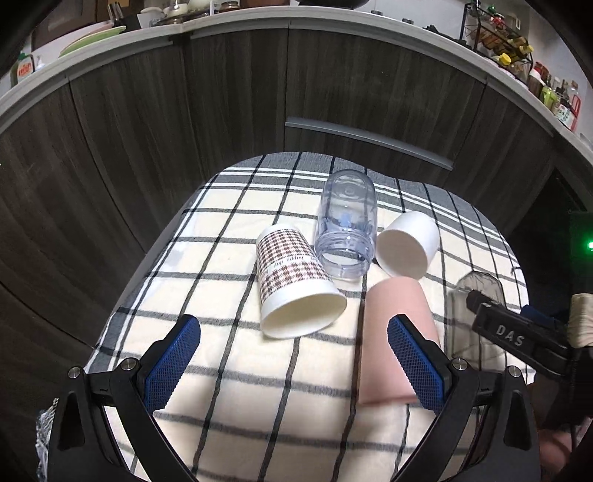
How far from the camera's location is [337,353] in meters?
0.198

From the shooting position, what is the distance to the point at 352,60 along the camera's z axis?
17.83 inches

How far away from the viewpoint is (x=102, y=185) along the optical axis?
44.0 centimetres

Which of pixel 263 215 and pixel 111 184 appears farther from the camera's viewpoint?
pixel 111 184

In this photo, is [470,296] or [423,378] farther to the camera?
[470,296]

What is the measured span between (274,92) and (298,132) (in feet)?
0.534

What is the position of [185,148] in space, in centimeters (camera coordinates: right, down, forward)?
(-42.7, -40.3, 75.3)

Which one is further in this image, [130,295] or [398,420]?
[130,295]

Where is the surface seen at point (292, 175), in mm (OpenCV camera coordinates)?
(-3, -126, 362)

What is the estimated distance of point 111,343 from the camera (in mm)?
174

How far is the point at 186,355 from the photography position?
0.089 metres

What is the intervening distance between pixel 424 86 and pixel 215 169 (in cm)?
85.2

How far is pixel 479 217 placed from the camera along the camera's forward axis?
1.117 feet

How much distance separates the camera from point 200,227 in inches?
11.13

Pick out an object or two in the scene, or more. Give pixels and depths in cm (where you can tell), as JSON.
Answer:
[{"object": "glass", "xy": [462, 327]}, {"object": "pink cup", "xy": [389, 306], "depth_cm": 17.3}, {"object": "houndstooth paper cup", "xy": [297, 286], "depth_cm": 16.5}]

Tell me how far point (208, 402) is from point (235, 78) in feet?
2.686

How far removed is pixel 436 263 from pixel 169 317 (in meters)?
0.335

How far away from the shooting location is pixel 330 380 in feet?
0.596
